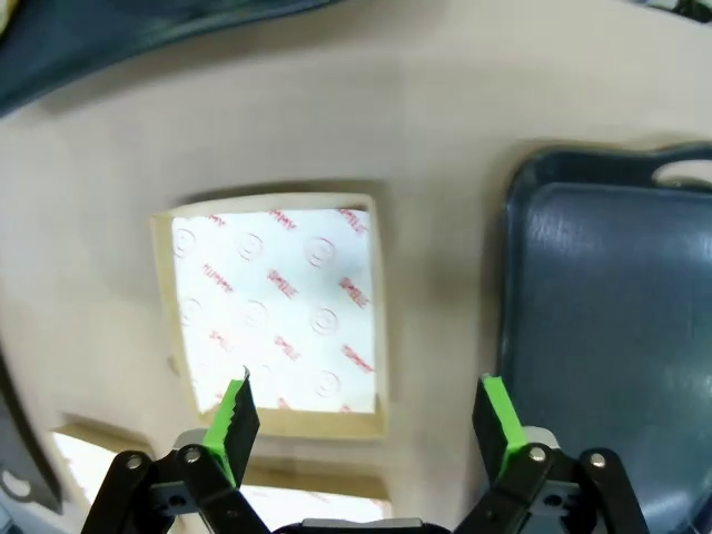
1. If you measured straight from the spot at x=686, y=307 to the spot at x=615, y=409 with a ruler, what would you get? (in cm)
8.7 centimeters
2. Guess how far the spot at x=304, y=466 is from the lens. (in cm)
28.3 centimeters
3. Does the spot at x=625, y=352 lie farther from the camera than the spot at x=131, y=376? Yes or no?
No
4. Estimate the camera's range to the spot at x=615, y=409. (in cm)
23.5 centimeters
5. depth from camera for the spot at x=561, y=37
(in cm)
18.2 centimeters
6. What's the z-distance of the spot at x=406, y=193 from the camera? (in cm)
21.9 centimeters
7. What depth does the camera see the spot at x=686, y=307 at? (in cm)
20.9 centimeters
